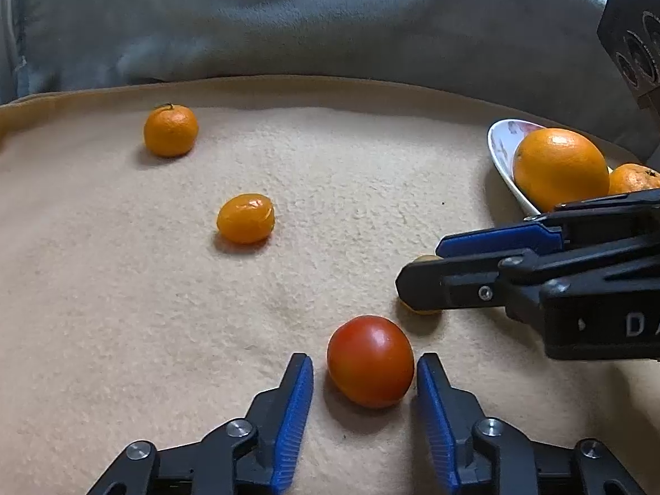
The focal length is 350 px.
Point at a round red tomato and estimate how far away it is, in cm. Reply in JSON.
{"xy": [370, 361], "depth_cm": 10.9}
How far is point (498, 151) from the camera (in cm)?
21.7
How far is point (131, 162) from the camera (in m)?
0.174
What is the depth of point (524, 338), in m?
0.156
